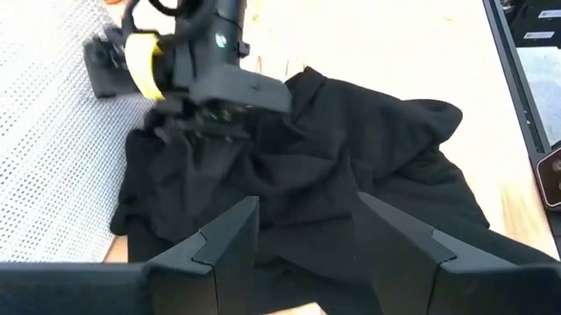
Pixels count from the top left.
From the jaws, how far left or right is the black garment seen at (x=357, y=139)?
To line the gripper up with the black garment, it needs to move 60mm to the right.

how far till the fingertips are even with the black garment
The approach depth from the fingertips to the black garment is about 163mm.

